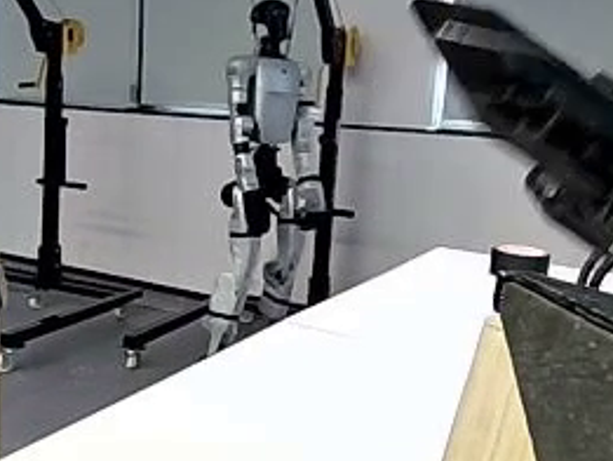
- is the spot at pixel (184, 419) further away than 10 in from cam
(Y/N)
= Y
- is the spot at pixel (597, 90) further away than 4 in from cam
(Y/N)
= Y
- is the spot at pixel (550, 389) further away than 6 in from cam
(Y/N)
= N
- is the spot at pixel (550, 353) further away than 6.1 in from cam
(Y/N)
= N
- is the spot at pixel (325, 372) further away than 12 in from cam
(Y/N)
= Y
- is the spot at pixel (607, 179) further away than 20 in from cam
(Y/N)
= N
